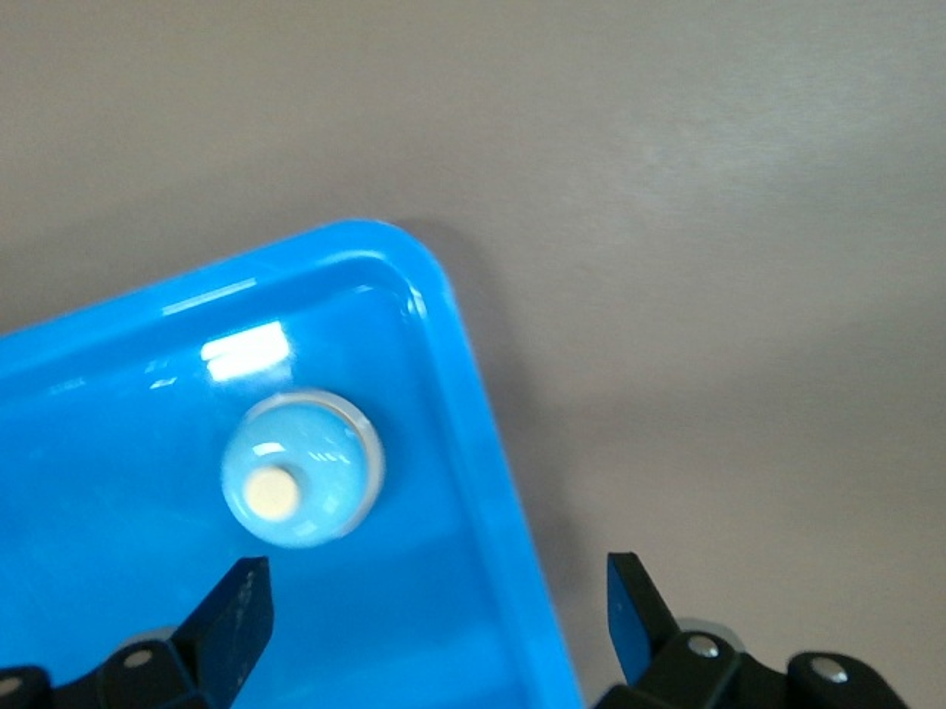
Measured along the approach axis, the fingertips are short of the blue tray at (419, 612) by 82 millimetres.
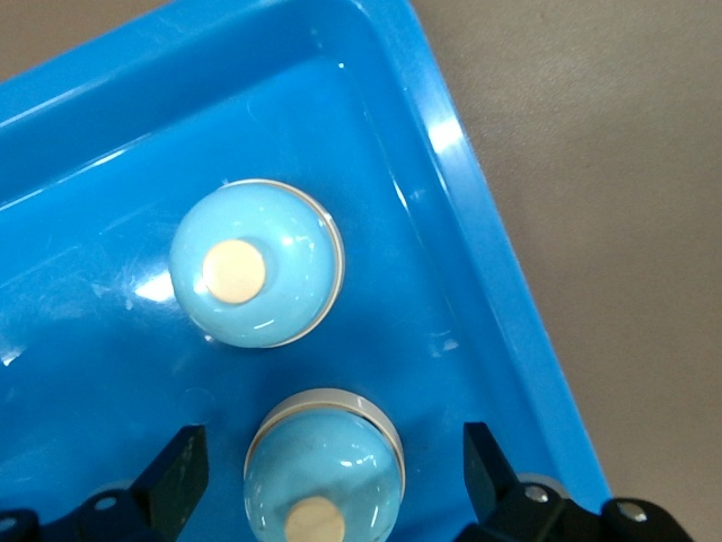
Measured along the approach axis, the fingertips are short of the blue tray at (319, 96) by 20 millimetres.
